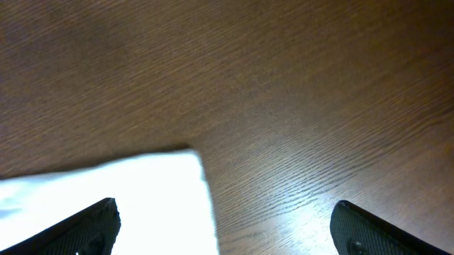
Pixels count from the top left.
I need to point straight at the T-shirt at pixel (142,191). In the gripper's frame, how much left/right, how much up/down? 0.083 meters left / 0.082 meters down.
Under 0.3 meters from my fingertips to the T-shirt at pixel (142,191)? Yep.
